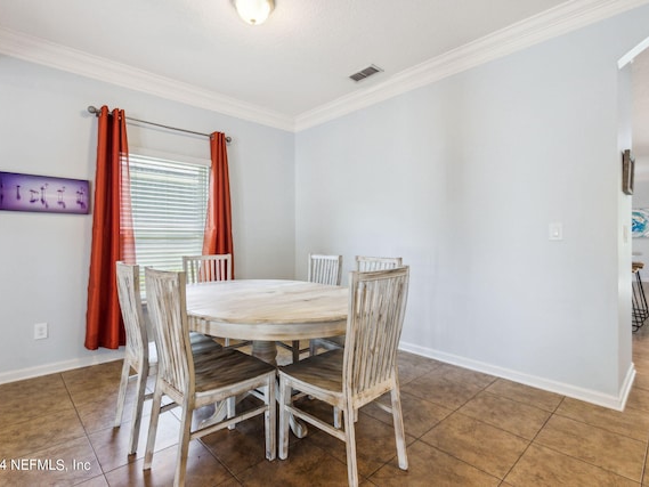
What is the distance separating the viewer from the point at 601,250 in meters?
2.11

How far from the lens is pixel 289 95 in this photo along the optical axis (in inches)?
140

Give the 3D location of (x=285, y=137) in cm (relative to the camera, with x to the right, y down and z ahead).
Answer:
(-49, -134, 427)

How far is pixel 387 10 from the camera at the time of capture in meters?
2.20

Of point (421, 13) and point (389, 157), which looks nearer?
point (421, 13)

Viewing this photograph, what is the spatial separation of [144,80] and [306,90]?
1498 mm

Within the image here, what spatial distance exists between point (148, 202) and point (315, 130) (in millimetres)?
2022

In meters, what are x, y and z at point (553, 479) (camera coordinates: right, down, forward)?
(1.03, 1.06, 1.49)

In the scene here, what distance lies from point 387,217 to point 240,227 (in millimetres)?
1673

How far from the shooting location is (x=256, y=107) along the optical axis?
385 centimetres

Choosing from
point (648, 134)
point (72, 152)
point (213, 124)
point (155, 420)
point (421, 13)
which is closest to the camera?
point (155, 420)

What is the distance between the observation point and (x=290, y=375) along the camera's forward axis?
164 cm

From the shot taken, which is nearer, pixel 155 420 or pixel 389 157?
pixel 155 420

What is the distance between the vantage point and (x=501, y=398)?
224 centimetres

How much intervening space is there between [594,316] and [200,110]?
150 inches

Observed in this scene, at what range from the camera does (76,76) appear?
9.23 ft

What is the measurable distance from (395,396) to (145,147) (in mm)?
3003

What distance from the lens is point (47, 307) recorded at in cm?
271

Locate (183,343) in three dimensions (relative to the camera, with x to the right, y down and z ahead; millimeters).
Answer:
(-590, 419, 1418)

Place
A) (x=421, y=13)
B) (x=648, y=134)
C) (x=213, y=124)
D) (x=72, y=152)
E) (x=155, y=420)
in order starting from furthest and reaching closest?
1. (x=648, y=134)
2. (x=213, y=124)
3. (x=72, y=152)
4. (x=421, y=13)
5. (x=155, y=420)

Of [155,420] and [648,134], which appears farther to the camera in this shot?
[648,134]

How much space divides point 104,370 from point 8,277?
3.25ft

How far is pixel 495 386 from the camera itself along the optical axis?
243cm
